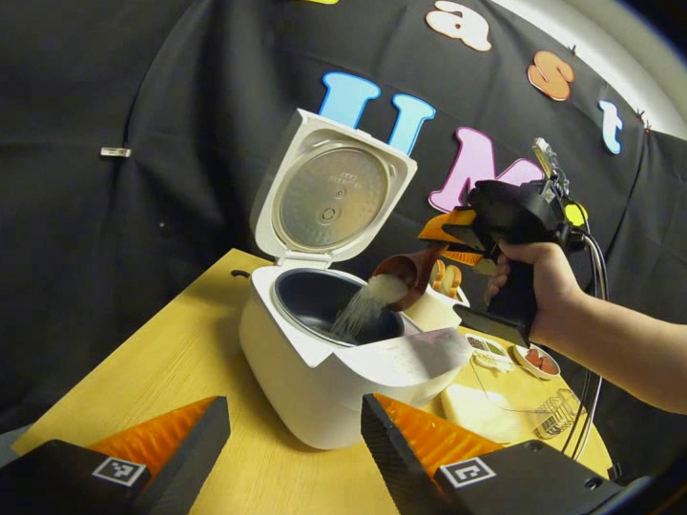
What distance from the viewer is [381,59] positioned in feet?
2.289

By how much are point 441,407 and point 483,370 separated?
26.4 centimetres

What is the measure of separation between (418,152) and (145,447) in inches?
34.66

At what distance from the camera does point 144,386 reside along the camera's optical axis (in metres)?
0.287

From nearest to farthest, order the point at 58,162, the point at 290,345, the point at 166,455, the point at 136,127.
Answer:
the point at 166,455 < the point at 290,345 < the point at 58,162 < the point at 136,127

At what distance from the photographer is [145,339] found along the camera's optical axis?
1.196ft

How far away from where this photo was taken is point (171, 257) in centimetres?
82.6

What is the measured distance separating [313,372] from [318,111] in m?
0.744

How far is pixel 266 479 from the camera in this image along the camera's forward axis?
0.242 meters

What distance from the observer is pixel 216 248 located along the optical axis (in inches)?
33.09

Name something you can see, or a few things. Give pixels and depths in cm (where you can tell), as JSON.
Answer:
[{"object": "wooden spoon", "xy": [404, 276]}, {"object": "rice cooker", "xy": [339, 361], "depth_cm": 25.3}, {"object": "wooden worktop", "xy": [176, 380], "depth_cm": 32.6}]

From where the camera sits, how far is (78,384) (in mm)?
230

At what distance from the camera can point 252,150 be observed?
739 millimetres

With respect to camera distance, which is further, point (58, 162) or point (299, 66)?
point (299, 66)

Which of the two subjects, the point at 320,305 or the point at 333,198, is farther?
the point at 320,305

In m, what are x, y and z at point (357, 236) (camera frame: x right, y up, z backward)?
(0.025, 0.041, -0.532)

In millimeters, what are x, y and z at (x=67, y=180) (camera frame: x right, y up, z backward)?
(-638, 217, -476)

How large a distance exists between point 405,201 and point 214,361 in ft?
2.210
